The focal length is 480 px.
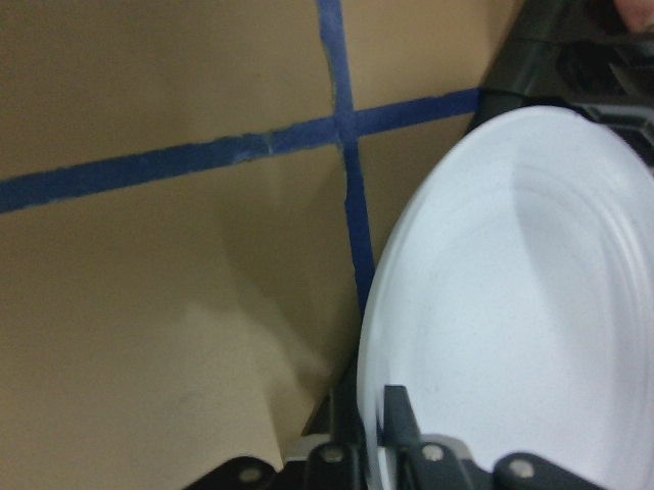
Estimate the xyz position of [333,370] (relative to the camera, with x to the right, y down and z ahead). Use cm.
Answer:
(-0.1, 5.5, 21.1)

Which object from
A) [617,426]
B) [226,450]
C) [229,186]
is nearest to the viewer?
[229,186]

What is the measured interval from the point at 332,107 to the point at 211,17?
5.2 centimetres

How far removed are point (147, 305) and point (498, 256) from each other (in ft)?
0.458

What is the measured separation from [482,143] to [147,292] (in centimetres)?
13.3

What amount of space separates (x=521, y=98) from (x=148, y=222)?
154 mm

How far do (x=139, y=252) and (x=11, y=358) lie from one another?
0.053 m

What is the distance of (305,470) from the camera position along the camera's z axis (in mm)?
108

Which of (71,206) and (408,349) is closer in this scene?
(71,206)

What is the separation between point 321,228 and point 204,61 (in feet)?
0.244

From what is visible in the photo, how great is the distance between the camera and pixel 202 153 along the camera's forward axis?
0.542ft

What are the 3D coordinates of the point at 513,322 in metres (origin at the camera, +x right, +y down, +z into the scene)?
(0.077, 0.034, 0.208)

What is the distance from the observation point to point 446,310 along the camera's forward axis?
19.2 centimetres

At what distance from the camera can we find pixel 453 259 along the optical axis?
19.0cm

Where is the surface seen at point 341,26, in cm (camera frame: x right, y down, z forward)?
(0.2, -8.0, 17.5)

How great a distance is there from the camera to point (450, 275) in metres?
0.191

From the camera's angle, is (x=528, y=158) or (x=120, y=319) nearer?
(x=120, y=319)

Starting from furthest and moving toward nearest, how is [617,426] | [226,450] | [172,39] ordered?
1. [617,426]
2. [226,450]
3. [172,39]

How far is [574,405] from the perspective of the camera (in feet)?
0.759

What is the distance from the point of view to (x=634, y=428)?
0.236 meters

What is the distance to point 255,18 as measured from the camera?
160 millimetres

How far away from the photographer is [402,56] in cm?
18.9

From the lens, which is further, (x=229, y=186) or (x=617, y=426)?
(x=617, y=426)
